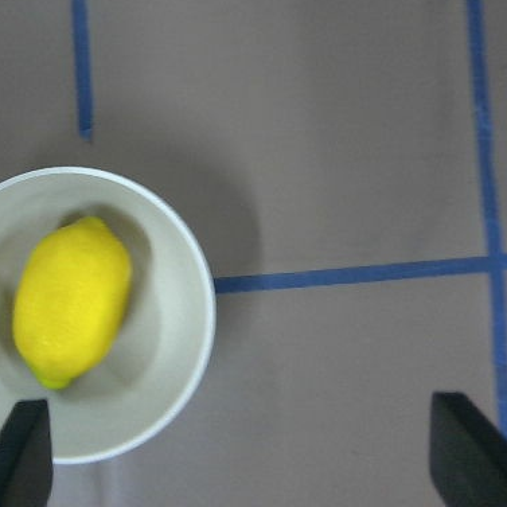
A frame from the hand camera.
how far away is the lemon at (74, 284) from the camera in this shot
Report lengths in centimetres. Answer in a sentence. The camera is separated from the lemon at (74, 284) by 33.8 centimetres.
Teleop here, how wide is the lemon at (74, 284) so I can set the jaws, in centimetres? Answer in a sentence. A grasp on the lemon at (74, 284) requires a jaw opening of about 5.9 centimetres.
Check the length of the lemon at (74, 284). Report lengths in centimetres. Answer in a sentence. From one end to the other, the lemon at (74, 284) is roughly 9.7 centimetres.
